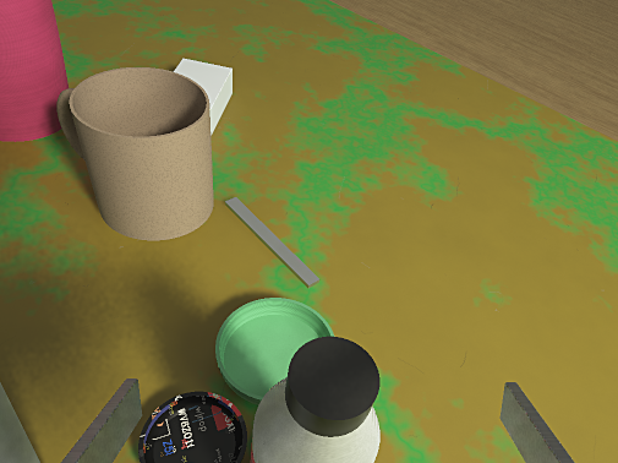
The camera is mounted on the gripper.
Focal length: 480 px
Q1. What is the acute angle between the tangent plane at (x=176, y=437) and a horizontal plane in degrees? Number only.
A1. 0

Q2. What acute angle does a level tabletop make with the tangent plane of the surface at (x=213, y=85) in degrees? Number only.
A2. 1

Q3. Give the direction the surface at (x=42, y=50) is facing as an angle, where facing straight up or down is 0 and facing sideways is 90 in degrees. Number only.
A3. 87

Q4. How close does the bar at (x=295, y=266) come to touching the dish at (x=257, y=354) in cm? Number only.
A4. 2.8

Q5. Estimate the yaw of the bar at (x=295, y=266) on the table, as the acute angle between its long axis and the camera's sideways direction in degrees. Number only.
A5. 50

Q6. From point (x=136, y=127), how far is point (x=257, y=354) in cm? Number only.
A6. 20.9

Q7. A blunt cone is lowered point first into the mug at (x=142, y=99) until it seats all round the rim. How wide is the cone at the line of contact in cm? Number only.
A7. 8.3

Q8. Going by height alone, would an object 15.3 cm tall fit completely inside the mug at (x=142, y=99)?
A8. No

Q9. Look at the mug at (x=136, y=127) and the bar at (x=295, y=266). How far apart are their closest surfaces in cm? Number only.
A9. 0.9

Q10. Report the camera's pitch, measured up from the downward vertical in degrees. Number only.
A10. 46

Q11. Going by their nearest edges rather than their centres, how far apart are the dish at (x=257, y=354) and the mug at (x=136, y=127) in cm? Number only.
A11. 9.1

